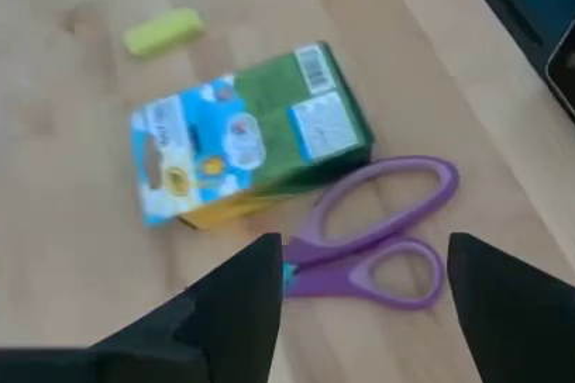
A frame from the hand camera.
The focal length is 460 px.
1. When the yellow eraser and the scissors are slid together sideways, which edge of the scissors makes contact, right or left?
Left
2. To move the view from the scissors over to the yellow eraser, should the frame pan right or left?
Left
